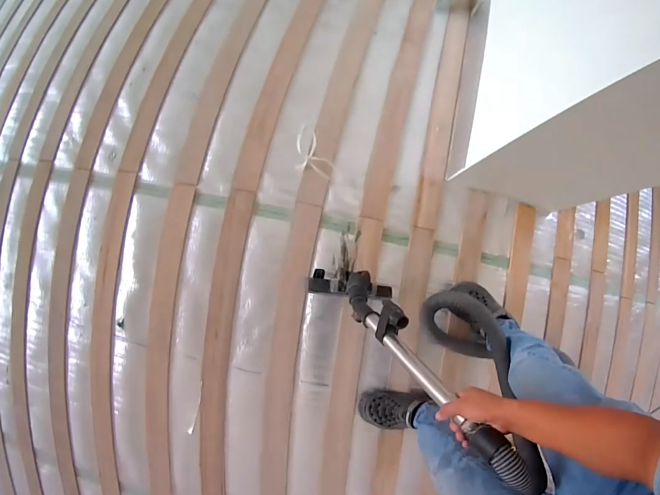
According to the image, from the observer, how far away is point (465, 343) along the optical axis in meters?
1.167

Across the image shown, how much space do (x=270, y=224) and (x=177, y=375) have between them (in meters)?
0.539

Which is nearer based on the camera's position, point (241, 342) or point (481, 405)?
point (481, 405)

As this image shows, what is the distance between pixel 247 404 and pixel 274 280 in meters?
0.384

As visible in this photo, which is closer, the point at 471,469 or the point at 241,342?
the point at 471,469

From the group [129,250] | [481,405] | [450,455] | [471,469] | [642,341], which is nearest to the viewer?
[481,405]

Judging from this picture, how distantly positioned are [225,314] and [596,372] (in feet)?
4.565

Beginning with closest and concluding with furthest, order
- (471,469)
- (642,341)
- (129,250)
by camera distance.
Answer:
(471,469), (129,250), (642,341)

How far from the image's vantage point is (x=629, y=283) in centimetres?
122.3

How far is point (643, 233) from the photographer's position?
1256 millimetres

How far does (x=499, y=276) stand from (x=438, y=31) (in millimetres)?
947

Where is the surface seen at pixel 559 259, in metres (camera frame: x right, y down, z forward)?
(0.832, 0.035, 1.220)

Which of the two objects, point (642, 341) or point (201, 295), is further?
point (642, 341)

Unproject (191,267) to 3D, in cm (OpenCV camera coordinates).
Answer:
(-42.8, 5.3, 111.3)

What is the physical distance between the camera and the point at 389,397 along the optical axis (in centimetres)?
107.1

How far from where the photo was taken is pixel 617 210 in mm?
1253

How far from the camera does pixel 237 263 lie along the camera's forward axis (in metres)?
1.131

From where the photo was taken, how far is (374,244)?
1.155 meters

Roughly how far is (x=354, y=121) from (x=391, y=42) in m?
0.358

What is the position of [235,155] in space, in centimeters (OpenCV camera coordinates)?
(-30.4, -28.4, 115.7)

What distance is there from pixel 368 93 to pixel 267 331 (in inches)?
32.52

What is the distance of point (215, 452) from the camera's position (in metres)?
1.040

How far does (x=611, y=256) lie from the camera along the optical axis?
123.2cm
